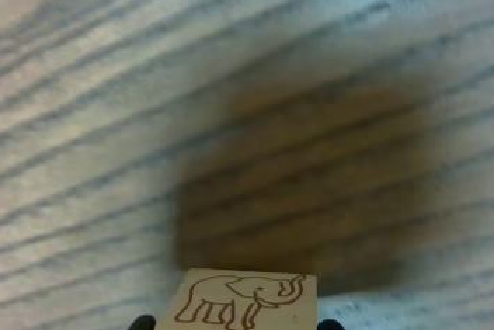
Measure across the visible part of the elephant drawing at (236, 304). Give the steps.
Physical size ≈ 2.1 cm
Endpoints: (185, 304), (288, 304)
Size in pixels = 288 - 185 = 103 px
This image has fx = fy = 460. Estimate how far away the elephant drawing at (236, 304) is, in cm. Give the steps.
Distance = focal length * physical size / size in pixels = 460 * 2.1 / 103 = 9.4 cm
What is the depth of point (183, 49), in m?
0.102
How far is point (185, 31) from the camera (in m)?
0.101
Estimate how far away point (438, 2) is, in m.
0.092
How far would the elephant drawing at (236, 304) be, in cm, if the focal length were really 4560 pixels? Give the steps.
Distance = focal length * physical size / size in pixels = 4560 * 2.1 / 103 = 93.0 cm
